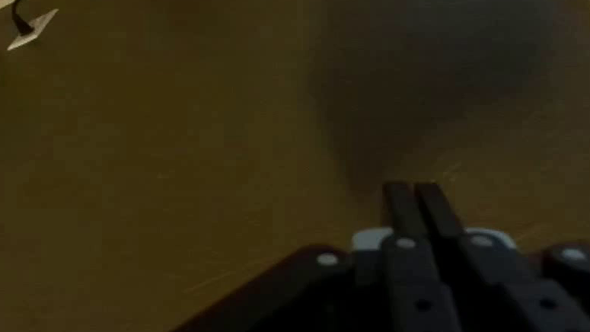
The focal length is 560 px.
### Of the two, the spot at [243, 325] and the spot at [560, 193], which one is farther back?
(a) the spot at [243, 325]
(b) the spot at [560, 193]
(b) the spot at [560, 193]

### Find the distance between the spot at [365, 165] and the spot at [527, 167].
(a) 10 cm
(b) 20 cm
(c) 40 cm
(a) 10 cm

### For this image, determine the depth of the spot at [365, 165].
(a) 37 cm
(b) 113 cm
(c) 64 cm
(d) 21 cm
(a) 37 cm

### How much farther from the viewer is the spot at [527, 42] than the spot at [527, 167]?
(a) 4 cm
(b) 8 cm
(b) 8 cm

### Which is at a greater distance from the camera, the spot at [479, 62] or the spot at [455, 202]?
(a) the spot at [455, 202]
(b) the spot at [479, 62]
(b) the spot at [479, 62]

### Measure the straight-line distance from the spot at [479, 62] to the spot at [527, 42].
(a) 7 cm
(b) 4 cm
(b) 4 cm

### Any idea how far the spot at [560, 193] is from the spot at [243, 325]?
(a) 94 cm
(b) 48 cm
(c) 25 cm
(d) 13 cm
(c) 25 cm

